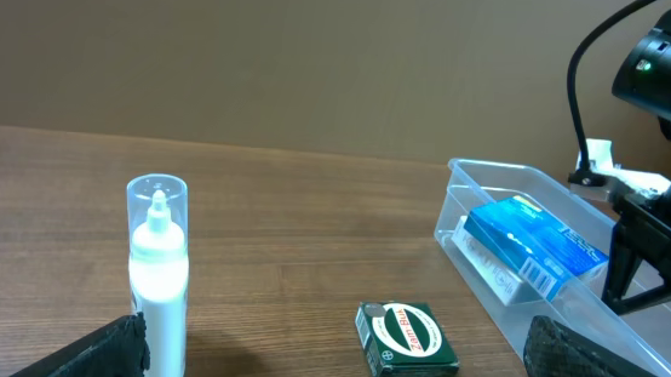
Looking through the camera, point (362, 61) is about 581 millimetres away.
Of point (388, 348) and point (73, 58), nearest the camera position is point (388, 348).
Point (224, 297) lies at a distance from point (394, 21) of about 437 millimetres.
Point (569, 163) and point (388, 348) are 668 millimetres apart.
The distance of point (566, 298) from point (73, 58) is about 605 millimetres.
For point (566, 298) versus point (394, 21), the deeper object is point (394, 21).
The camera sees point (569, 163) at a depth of 771 millimetres.
